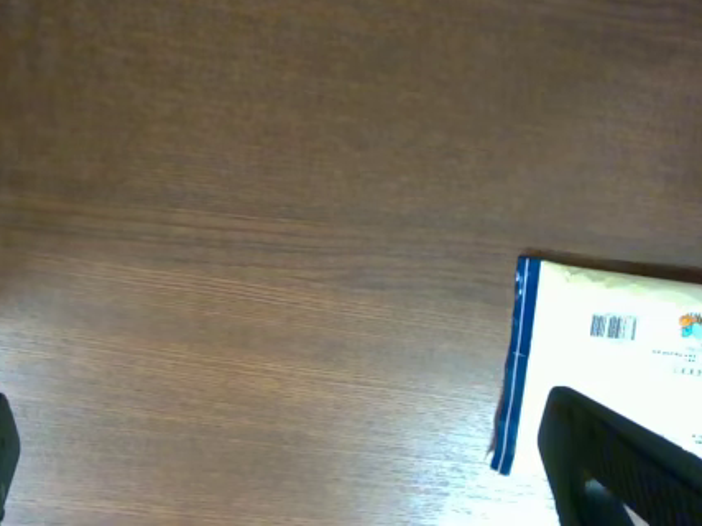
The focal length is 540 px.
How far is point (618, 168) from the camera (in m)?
0.317
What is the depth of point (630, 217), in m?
0.322
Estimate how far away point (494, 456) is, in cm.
34.5
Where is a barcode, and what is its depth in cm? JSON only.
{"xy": [612, 326], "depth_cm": 32.5}
